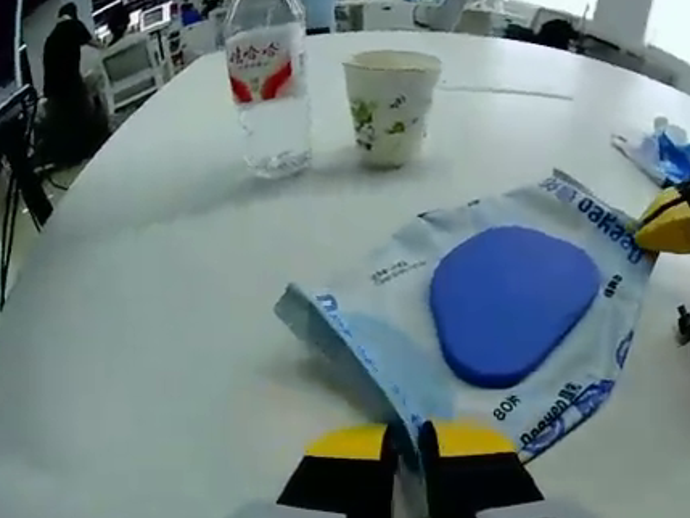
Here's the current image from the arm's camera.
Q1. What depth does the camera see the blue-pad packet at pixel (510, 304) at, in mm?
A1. about 148 millimeters

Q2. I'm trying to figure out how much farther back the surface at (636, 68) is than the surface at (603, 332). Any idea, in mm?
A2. about 1245 millimeters

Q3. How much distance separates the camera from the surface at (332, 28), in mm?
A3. about 2254 millimeters

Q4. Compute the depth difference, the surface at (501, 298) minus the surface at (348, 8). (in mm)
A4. about -2529 millimeters

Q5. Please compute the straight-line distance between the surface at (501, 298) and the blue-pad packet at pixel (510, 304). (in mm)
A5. about 6 millimeters

